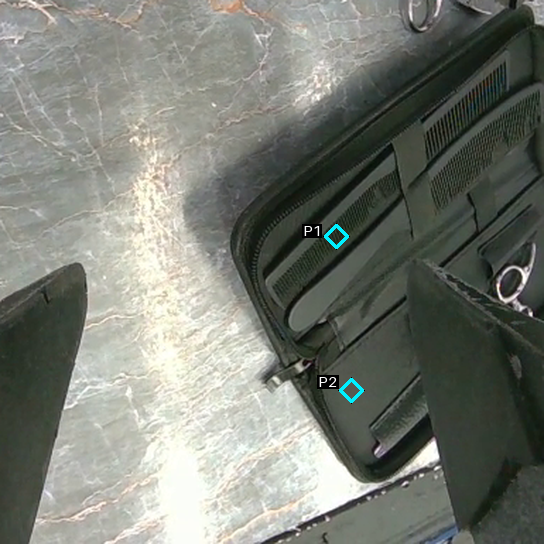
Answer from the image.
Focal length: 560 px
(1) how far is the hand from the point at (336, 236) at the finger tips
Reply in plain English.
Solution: approx 13.1 cm
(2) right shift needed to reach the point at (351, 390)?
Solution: Yes.
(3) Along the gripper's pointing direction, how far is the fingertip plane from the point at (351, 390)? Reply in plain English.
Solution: Close to 4.1 cm.
